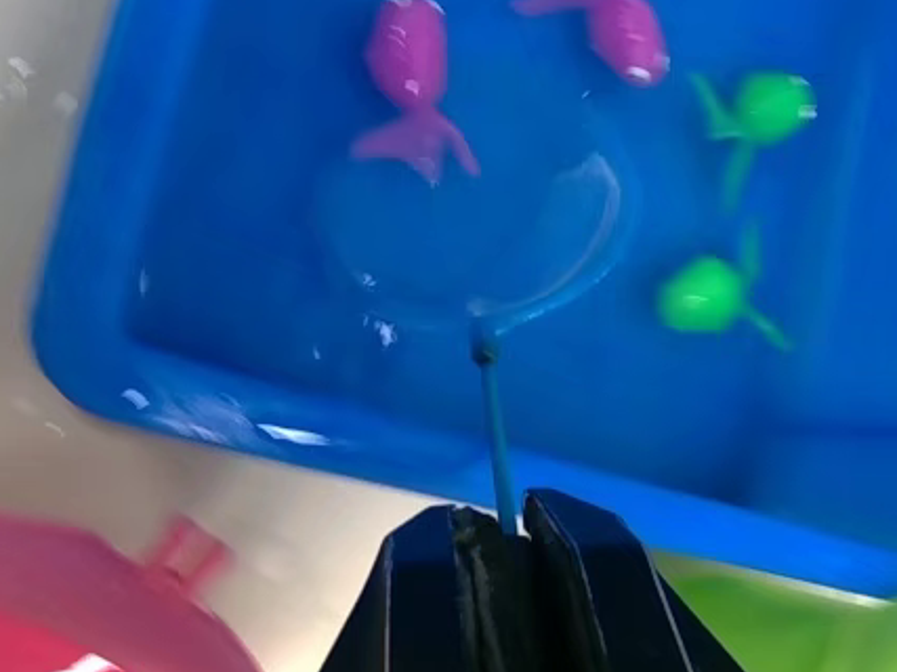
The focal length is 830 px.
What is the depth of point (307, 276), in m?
0.173
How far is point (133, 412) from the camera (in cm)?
11.3
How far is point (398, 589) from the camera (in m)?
0.069
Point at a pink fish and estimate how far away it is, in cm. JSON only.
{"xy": [408, 45], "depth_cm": 17.2}
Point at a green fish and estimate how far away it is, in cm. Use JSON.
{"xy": [772, 108], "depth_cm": 21.0}
